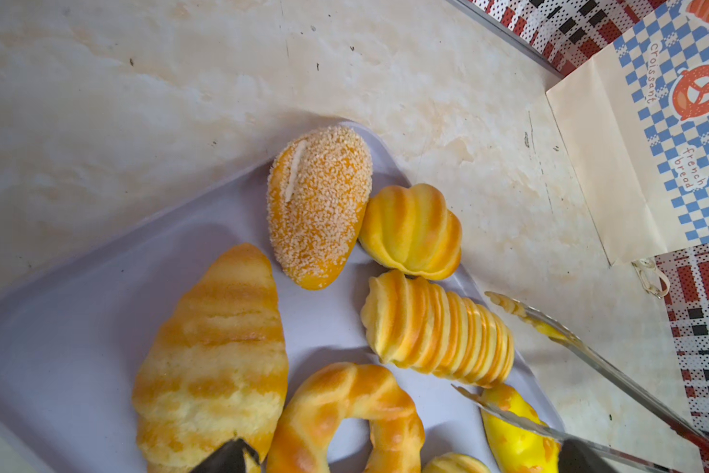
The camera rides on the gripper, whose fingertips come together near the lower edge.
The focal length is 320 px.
Input: In this wrist-cam shot, is the croissant on the left or the right side of the fingers?
Output: Left
Input: Hey, is the hand aimed at the ridged loaf to within about 1.4 in?
Output: No
Input: Side of the seeded bun with respect to the end effector: left or right?
Output: Left
